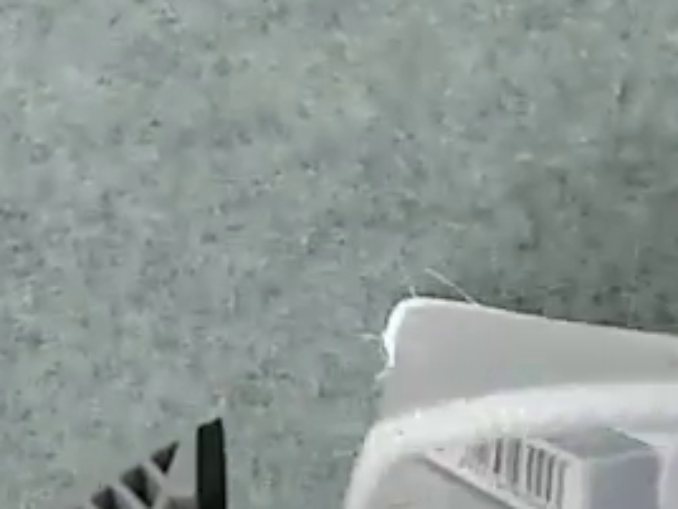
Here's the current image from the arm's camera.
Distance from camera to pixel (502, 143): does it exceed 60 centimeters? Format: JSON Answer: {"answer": false}
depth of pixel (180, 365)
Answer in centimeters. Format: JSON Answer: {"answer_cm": 32.1}
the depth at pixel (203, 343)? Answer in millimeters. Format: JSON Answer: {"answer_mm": 323}
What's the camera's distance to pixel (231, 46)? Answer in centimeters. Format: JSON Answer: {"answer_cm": 34.9}
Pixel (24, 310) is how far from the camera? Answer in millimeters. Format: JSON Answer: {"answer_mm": 324}
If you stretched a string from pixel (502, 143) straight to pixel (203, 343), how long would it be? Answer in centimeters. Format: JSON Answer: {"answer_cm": 10.6}
